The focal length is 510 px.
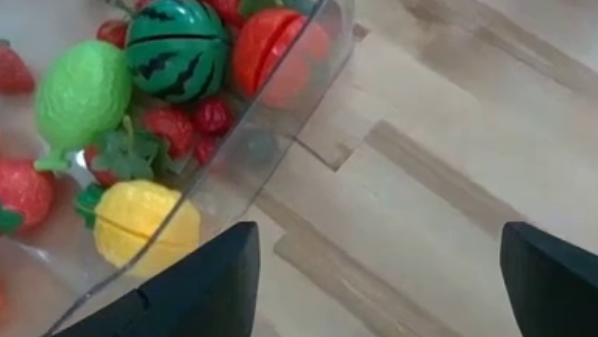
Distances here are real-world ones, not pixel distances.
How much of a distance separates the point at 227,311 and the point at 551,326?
5.5 cm

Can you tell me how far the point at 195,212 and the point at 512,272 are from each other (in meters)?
0.206

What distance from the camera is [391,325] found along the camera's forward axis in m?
0.263

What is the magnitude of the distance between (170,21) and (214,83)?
0.133ft

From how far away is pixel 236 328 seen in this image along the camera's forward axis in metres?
0.089

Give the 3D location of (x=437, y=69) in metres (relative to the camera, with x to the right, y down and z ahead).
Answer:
(0.086, -0.061, 0.306)

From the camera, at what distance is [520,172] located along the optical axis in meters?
0.275

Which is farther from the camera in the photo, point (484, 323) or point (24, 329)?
point (24, 329)

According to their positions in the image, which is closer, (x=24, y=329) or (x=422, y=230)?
(x=422, y=230)

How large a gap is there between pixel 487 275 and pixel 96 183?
221 mm

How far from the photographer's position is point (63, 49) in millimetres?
366

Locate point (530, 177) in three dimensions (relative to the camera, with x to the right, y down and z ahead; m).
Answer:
(0.129, 0.005, 0.273)

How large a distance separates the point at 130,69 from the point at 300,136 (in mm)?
105

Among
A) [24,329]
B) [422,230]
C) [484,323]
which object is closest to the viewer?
[484,323]

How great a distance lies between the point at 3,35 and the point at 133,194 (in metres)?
0.203

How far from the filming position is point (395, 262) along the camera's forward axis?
273mm

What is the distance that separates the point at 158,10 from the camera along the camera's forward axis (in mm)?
288

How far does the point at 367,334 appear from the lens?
263mm

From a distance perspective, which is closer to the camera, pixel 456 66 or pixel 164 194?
pixel 164 194

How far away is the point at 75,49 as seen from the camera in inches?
12.27

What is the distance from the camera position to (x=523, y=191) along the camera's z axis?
271mm

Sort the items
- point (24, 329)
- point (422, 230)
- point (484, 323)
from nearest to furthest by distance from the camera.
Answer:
point (484, 323), point (422, 230), point (24, 329)

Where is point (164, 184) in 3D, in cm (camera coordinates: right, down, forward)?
(-7.5, 0.9, 29.6)
